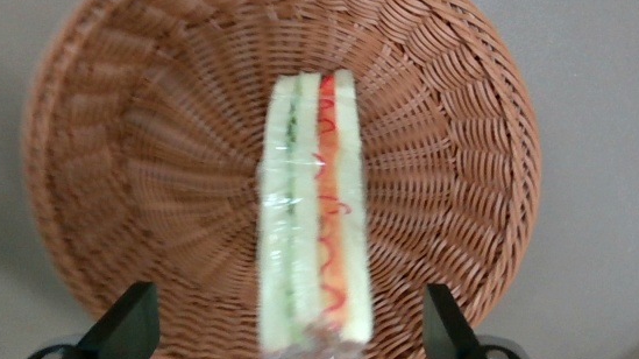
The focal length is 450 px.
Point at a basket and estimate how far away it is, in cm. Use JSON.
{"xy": [155, 78], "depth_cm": 28.2}
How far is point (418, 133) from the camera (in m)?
0.287
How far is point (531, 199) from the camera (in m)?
0.253
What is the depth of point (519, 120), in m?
0.242
